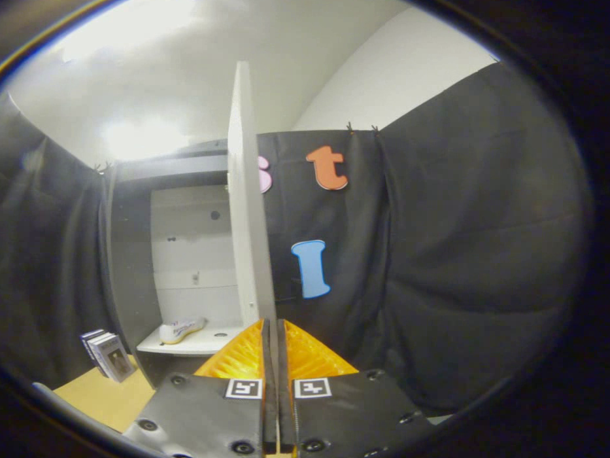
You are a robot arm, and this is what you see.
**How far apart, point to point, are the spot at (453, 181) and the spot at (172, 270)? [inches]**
Roughly 46.8 inches.

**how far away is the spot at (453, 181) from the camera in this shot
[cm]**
Roughly 73.7 centimeters.

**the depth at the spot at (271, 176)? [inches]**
Roughly 40.8 inches.

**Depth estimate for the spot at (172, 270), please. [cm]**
Roughly 65.0 centimeters.

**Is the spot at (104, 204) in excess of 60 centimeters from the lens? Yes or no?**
Yes.

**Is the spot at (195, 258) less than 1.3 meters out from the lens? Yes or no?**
Yes.

